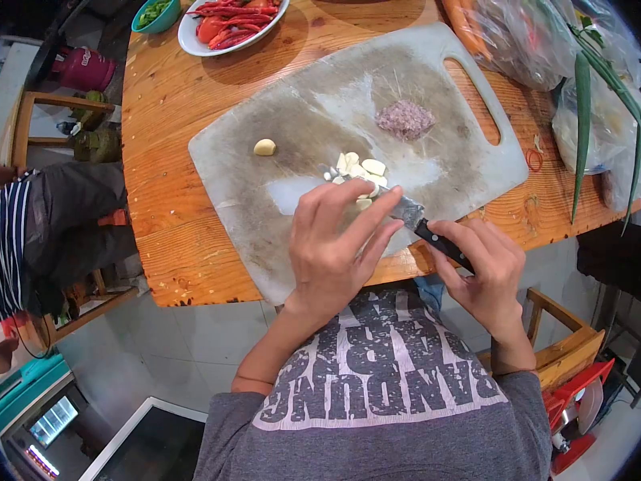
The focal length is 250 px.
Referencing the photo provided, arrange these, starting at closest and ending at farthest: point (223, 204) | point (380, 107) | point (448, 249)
point (448, 249) → point (380, 107) → point (223, 204)

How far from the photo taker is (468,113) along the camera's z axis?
0.755 feet

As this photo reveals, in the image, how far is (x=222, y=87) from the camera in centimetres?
26.3

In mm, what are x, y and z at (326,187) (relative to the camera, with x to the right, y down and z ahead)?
(5, -40, 185)

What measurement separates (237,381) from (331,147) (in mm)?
340

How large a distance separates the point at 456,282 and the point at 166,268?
382mm

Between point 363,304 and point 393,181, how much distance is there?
0.567 ft

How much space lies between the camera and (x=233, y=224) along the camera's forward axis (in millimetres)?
287

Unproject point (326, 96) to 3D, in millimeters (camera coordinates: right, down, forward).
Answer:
(8, -163, 246)

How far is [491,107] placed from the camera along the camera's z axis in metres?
0.223

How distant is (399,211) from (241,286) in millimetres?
219

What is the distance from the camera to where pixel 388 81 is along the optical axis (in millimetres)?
235

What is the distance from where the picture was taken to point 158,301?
33.6 cm

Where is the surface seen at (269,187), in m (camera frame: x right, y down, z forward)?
(-0.058, -0.061, 0.274)

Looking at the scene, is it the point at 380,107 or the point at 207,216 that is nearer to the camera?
the point at 380,107

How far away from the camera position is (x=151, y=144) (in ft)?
0.936

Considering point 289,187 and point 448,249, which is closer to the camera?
point 448,249

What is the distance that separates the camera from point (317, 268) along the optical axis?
0.194 m

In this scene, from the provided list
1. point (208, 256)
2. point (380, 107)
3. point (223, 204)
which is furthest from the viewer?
point (208, 256)

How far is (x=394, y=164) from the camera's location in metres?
0.257

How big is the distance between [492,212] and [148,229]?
49.0 centimetres

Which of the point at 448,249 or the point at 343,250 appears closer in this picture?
the point at 343,250

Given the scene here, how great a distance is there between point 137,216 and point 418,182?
15.95 inches
